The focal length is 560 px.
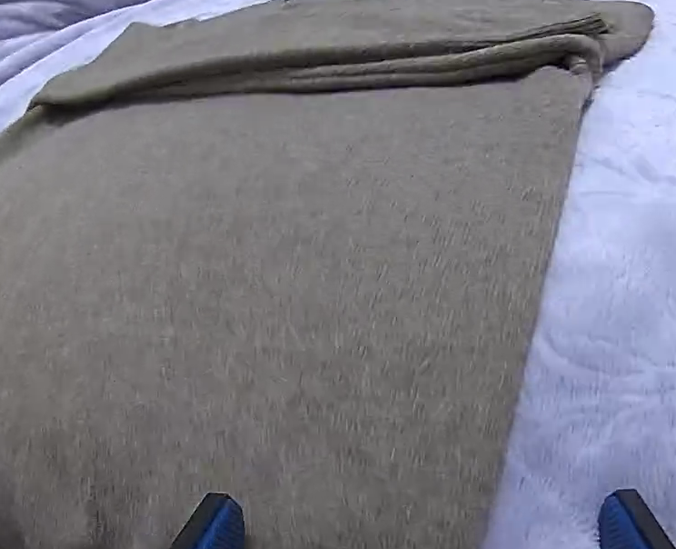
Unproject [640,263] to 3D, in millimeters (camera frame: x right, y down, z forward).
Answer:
(79, -5, 132)

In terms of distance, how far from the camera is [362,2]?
1.358 ft

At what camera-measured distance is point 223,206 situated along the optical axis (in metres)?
0.204

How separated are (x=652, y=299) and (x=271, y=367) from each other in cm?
9.9

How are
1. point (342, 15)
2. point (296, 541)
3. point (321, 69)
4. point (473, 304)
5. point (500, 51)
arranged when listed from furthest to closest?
point (342, 15)
point (321, 69)
point (500, 51)
point (473, 304)
point (296, 541)

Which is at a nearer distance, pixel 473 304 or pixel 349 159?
pixel 473 304

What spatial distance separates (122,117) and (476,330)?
11.00 inches

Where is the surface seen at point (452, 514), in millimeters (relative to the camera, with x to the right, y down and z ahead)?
(22, 48, 103)

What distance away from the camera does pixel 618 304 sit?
0.125m

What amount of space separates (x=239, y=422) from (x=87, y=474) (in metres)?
0.054

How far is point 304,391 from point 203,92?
232mm

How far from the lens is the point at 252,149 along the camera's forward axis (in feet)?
0.772

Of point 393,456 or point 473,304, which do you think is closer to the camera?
point 393,456

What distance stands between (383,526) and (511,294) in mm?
66

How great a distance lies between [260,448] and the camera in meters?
0.128

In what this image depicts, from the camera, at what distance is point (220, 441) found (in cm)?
13.4

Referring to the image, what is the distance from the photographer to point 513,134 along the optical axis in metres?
0.190

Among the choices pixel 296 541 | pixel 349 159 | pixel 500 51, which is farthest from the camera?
pixel 500 51

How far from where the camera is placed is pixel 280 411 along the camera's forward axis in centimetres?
13.3

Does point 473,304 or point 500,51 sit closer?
point 473,304

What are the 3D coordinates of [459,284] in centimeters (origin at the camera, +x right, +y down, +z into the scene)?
(3.1, 0.2, 14.3)

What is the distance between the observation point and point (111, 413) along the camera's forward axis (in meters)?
0.153

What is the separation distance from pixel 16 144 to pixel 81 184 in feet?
0.513
